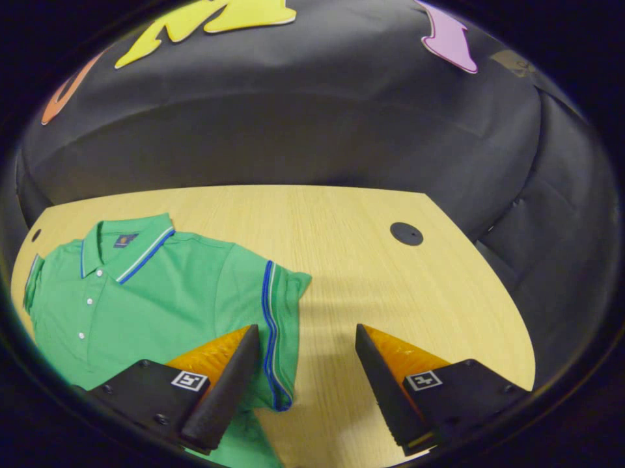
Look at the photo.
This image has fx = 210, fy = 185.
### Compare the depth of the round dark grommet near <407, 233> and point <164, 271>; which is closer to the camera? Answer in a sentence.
The nearer to the camera, of the round dark grommet near <407, 233> and point <164, 271>, is point <164, 271>.

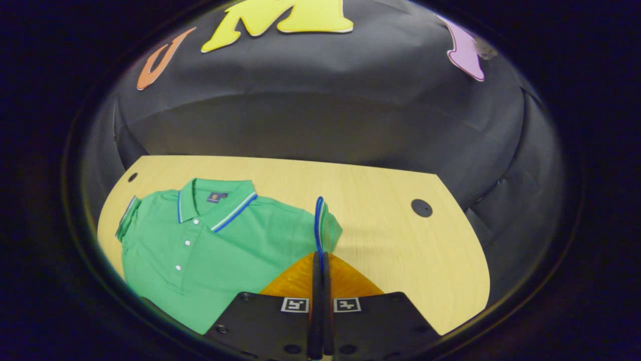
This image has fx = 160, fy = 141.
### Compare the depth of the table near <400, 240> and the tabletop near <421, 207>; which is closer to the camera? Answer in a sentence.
The nearer to the camera, of the table near <400, 240> and the tabletop near <421, 207>, is the table.

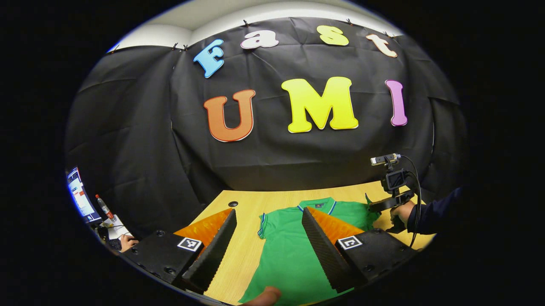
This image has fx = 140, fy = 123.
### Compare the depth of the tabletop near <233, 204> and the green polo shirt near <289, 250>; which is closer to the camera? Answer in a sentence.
The nearer to the camera, of the tabletop near <233, 204> and the green polo shirt near <289, 250>, is the green polo shirt.

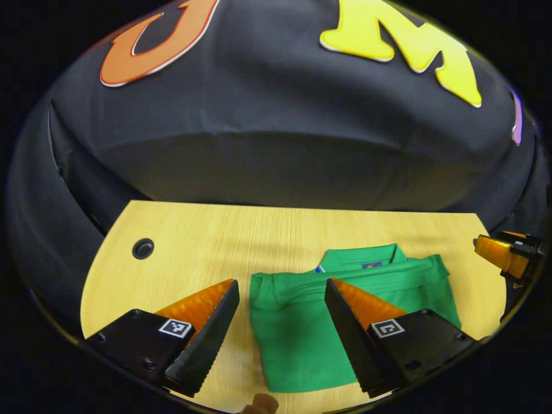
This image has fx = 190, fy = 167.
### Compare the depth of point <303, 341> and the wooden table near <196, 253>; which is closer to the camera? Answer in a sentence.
The nearer to the camera, of point <303, 341> and the wooden table near <196, 253>, is point <303, 341>.

